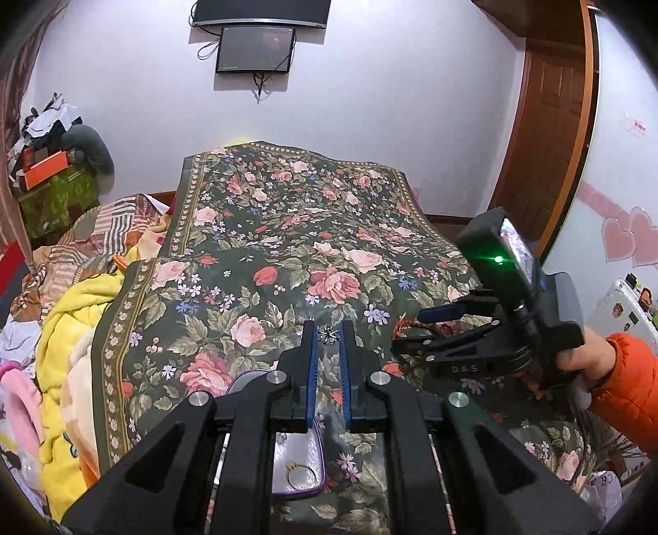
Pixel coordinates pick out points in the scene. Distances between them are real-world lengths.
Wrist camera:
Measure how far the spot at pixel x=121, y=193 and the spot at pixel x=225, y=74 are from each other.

981 mm

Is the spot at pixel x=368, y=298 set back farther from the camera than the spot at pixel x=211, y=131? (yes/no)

no

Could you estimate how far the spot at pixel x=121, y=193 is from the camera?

1170 mm

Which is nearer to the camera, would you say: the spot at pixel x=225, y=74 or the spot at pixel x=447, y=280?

the spot at pixel x=447, y=280

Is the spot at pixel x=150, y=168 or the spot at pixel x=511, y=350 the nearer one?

the spot at pixel x=511, y=350

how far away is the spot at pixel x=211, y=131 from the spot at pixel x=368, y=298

1403 mm

